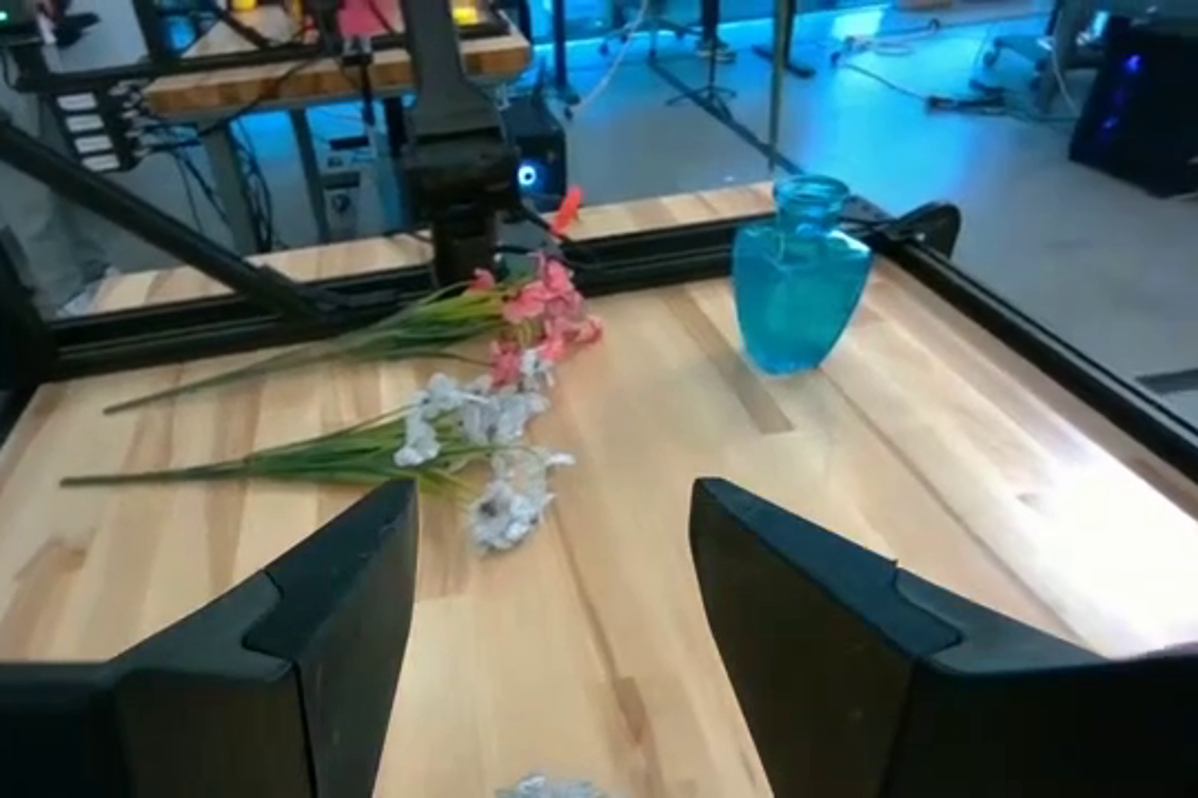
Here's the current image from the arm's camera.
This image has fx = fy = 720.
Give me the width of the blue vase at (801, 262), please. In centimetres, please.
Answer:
8.3 centimetres
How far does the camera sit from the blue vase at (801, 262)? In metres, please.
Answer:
0.455 metres
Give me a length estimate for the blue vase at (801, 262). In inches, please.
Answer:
5.0 inches
